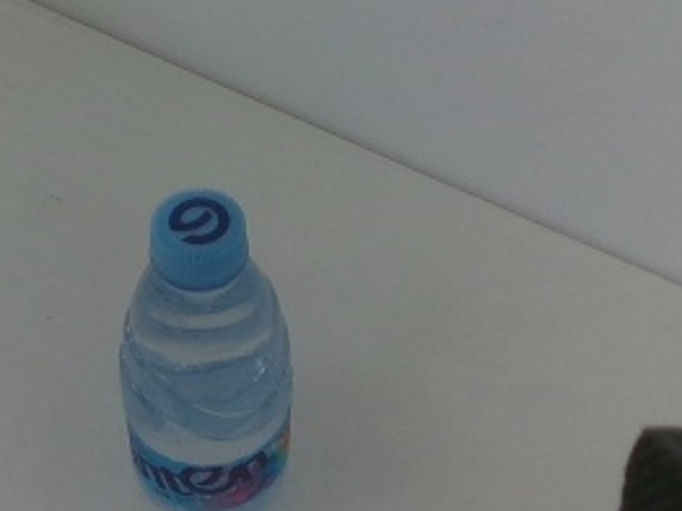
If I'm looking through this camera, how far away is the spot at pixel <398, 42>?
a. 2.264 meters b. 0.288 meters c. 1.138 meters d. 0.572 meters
d
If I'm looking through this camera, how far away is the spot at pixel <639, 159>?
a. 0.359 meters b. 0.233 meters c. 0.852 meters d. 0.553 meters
d
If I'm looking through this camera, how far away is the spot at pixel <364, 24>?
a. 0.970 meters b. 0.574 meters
b
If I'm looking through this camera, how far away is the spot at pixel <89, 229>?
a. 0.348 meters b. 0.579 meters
b
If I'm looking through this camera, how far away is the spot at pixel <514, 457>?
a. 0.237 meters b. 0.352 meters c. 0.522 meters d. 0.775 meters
c
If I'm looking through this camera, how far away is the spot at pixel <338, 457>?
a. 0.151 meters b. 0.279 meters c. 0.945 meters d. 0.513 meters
d
